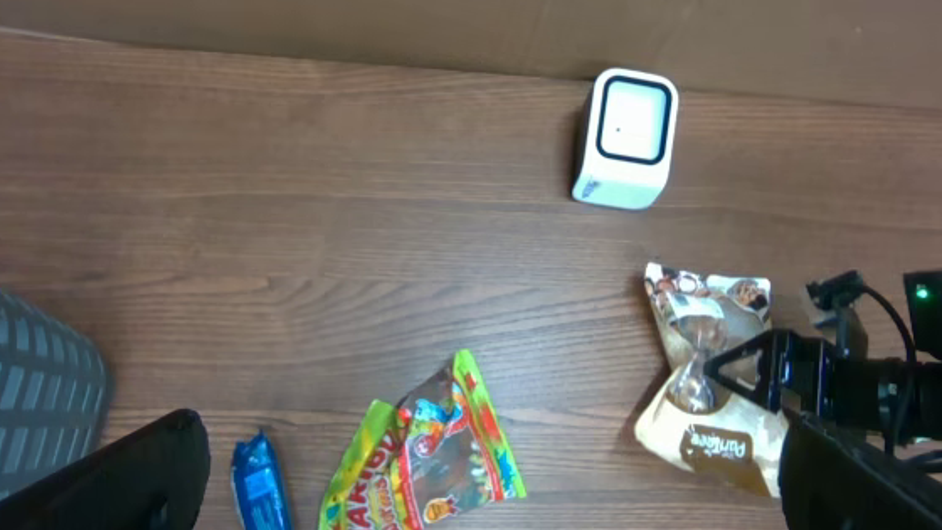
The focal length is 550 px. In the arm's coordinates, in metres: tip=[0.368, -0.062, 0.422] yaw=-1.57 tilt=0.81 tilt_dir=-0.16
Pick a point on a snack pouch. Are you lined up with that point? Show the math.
Snack pouch: pixel (428, 465)
Where the gripper would land if it went straight down: (409, 443)
Gap right in the image: about 0.016 m
Gap up in the image: about -0.017 m
Image right, in the arm's axes = (cos(yaw), sin(yaw)) = (cos(-1.57), sin(-1.57)) = (0.001, -1.000)
Image up, in the arm's axes = (-sin(yaw), cos(yaw)) = (1.000, 0.001)
Move = gap right * image right + gap up * image up = 0.016 * (0.001, -1.000) + (-0.017) * (1.000, 0.001) = (-0.017, -0.016) m
Target = tip + move = (0.368, -0.062) + (-0.017, -0.016) = (0.351, -0.078) m
Length of the move = sqrt((-0.017)^2 + (-0.016)^2) = 0.023 m
Lined up (within 0.02 m)? 0.023 >= 0.02, so no
